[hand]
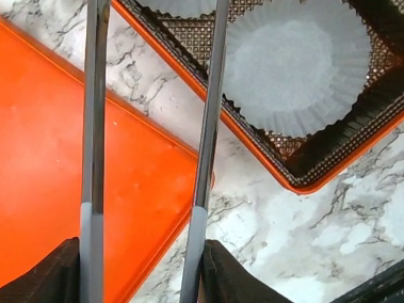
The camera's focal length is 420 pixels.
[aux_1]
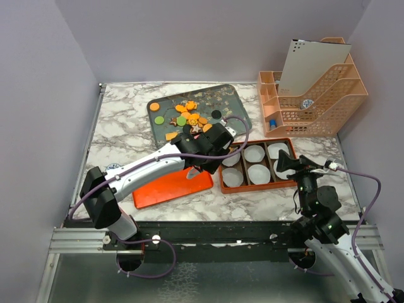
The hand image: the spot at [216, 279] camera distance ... 4.1 in
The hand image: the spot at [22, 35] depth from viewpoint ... 10.4 in
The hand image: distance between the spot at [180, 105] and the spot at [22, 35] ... 4.3 in
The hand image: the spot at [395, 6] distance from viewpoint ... 9.2 in
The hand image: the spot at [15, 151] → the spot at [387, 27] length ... 9.8 in
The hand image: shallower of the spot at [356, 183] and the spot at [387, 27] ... the spot at [387, 27]
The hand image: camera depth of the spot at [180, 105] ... 11.2 in
